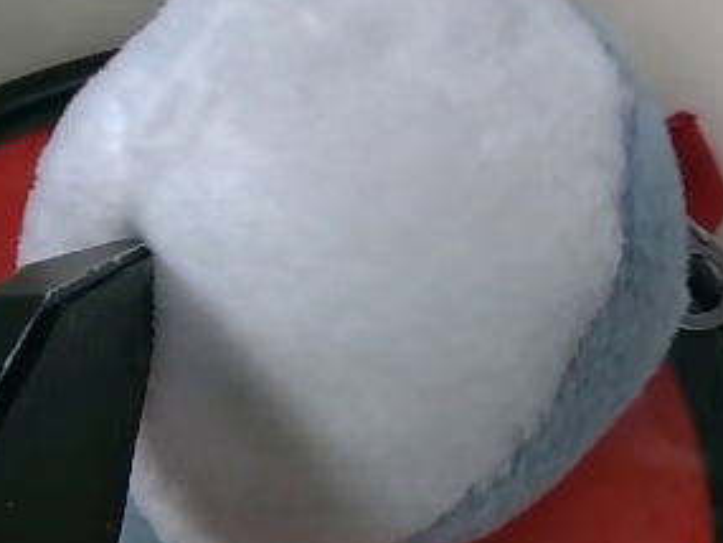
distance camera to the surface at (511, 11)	9.8 centimeters
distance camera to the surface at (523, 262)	9.5 centimeters
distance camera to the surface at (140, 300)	9.2 centimeters
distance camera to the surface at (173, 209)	9.4 centimeters
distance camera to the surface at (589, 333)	10.5 centimeters
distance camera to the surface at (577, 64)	9.9 centimeters
